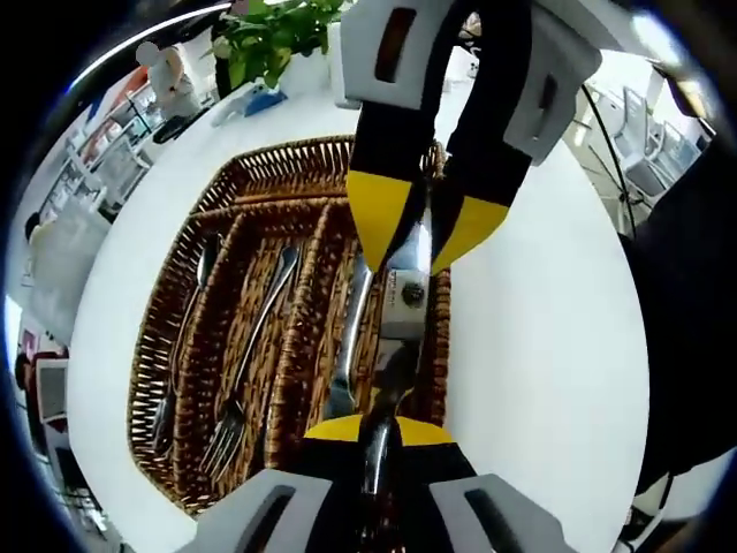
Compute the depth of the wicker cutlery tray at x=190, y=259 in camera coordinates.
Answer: Approximately 19.2 cm
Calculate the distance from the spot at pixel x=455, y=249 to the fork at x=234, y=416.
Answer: Approximately 19.2 cm
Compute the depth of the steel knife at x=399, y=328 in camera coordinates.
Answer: Approximately 10.6 cm
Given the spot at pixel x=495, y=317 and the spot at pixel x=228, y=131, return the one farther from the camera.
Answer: The spot at pixel x=228, y=131
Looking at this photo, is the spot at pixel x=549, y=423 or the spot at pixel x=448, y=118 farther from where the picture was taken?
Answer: The spot at pixel x=448, y=118
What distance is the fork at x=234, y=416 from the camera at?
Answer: Approximately 14.8 cm
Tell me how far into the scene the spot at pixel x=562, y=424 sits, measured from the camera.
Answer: Approximately 13.3 cm
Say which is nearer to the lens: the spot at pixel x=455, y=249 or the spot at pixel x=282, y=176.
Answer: The spot at pixel x=455, y=249
